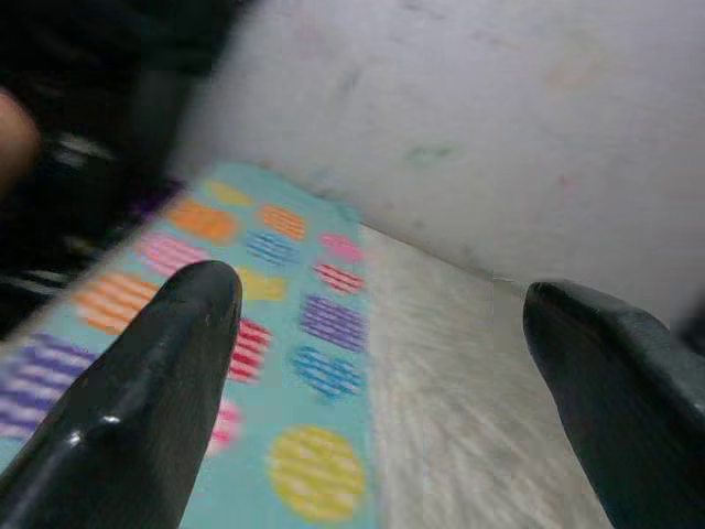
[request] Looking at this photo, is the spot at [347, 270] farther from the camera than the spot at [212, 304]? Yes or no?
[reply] yes
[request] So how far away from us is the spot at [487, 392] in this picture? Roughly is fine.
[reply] 90 centimeters
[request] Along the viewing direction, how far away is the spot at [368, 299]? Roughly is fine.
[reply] 100 centimeters
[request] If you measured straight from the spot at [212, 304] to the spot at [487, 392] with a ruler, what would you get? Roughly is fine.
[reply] 90 centimeters
